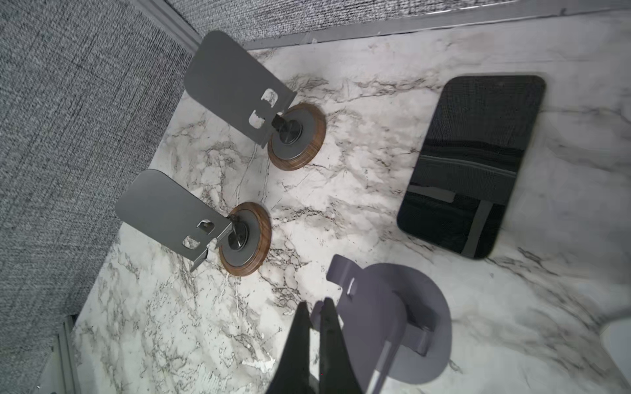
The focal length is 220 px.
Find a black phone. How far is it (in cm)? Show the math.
Position in the image: (472, 152)
Endpoints: (439, 246), (500, 75)
Size in the image = √((500 − 439)² + (246 − 75)²) = 182 px
Physical size ≈ 14.7 cm
Distance from the camera = focal length × physical size ÷ size in the image = 220 × 14.7 ÷ 182 = 17.8 cm
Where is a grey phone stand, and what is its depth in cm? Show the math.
Position in the image: (228, 82)
Endpoints: (234, 127), (275, 77)
Size in the image = √((275 − 234)² + (127 − 77)²) = 65 px
Physical size ≈ 6.8 cm
Distance from the camera = focal length × physical size ÷ size in the image = 220 × 6.8 ÷ 65 = 23.0 cm
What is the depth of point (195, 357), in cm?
29.3
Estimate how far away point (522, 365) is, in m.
0.144
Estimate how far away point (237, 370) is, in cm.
25.4
